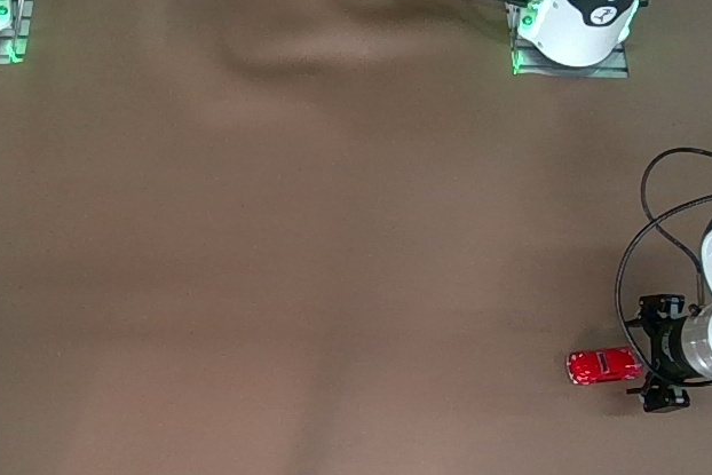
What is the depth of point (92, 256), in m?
1.141
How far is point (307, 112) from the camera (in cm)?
120.9
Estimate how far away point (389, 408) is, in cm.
106.7
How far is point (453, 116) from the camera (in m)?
1.218
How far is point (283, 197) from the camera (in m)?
1.167
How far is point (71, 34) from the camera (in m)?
1.267
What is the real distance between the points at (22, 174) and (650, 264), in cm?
98.3
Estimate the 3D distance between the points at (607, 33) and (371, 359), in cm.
65.0
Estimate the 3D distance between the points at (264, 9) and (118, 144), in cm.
34.6
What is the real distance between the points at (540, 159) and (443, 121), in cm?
16.5
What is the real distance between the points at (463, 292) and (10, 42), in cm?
86.0
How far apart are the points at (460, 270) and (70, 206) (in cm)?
61.1
